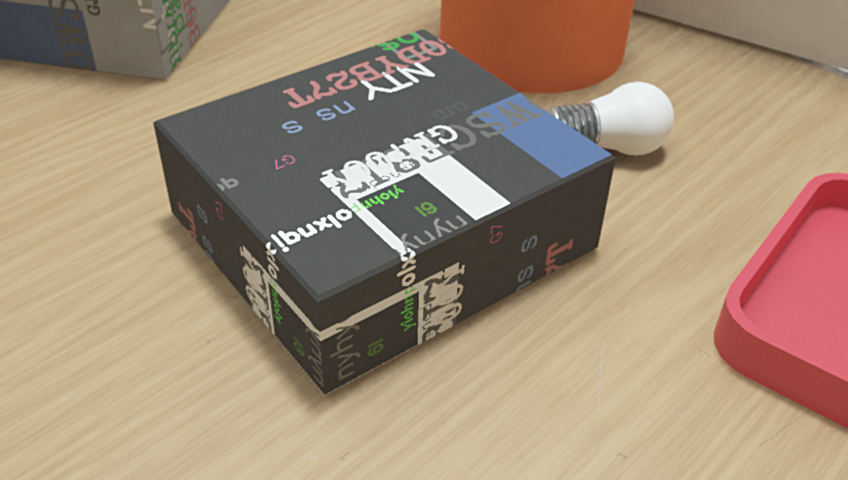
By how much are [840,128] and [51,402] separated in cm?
22.2

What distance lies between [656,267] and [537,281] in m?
0.030

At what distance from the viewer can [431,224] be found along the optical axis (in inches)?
7.22

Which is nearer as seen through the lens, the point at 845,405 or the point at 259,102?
the point at 845,405

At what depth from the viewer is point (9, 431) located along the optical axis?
178 mm

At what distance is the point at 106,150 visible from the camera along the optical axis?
24.8cm

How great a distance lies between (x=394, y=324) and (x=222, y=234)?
4.4 centimetres

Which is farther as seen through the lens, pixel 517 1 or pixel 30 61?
pixel 30 61

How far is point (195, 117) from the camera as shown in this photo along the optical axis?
21.0cm

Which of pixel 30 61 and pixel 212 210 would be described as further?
pixel 30 61

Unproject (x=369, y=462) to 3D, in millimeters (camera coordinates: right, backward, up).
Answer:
(-10, -174, -43)

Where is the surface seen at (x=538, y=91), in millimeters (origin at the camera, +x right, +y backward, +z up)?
(34, -274, 45)

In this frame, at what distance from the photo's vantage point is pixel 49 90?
26.9 centimetres

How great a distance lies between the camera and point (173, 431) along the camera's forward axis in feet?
0.586

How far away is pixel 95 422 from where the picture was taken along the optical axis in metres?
0.180

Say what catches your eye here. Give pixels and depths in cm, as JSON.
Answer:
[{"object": "bulb", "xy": [622, 119], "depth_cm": 23.9}]

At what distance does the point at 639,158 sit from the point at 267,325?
0.115m

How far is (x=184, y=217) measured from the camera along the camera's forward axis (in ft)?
0.720
